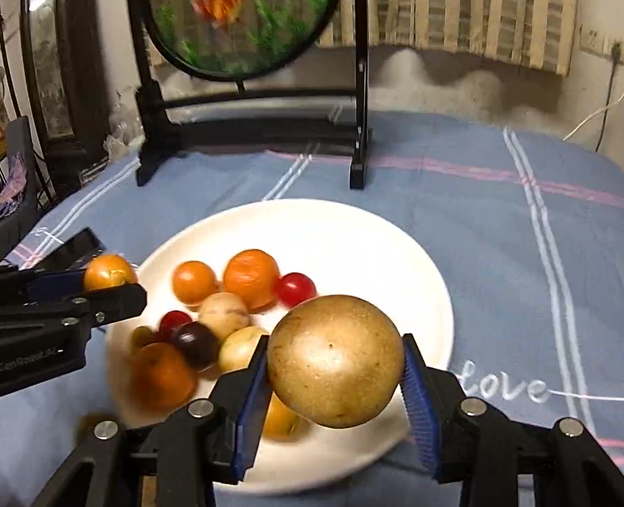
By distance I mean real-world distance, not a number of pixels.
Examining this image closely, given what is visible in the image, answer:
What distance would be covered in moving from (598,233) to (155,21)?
0.641 meters

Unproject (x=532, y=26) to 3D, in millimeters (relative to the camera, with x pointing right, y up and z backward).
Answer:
(551, 594, -582)

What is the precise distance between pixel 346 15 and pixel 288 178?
0.624 m

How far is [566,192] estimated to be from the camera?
32.8cm

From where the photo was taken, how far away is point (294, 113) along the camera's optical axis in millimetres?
447

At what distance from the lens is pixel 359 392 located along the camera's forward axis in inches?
3.55

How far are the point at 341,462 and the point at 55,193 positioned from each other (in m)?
2.260

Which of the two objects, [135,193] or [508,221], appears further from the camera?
[135,193]

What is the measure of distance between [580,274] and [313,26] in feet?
1.320

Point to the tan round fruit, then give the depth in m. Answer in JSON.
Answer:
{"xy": [336, 359], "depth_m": 0.093}

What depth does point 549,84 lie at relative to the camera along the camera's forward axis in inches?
28.58

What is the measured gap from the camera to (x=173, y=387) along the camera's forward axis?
0.188 m

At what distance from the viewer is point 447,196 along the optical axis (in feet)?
1.151

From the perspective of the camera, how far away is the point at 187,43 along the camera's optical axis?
0.391 m

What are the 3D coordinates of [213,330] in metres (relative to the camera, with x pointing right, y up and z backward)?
(-0.066, -0.051, -0.216)

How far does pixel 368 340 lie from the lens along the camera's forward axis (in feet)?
0.313

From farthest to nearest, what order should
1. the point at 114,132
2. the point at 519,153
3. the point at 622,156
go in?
1. the point at 114,132
2. the point at 622,156
3. the point at 519,153

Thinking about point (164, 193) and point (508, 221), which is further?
point (164, 193)
